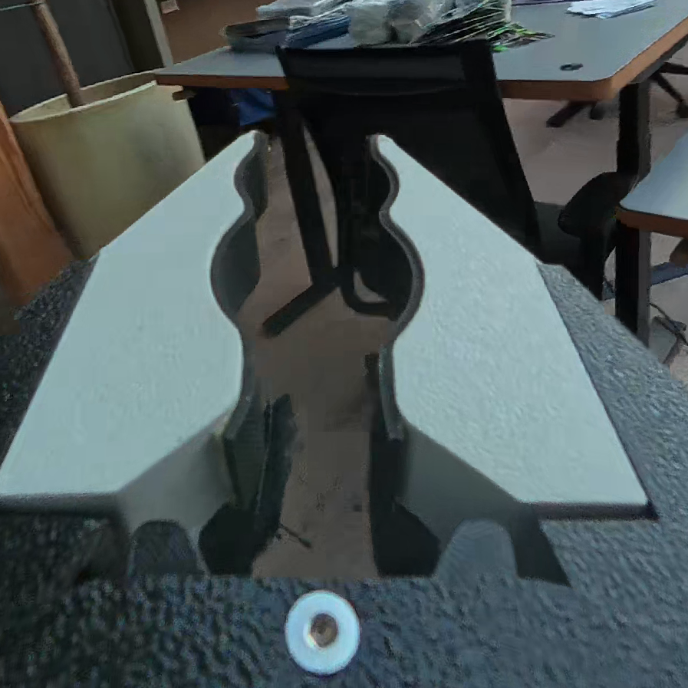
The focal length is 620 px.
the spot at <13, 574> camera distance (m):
0.06
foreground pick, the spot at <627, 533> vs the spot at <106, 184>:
spot at <627, 533>
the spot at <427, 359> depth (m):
0.08
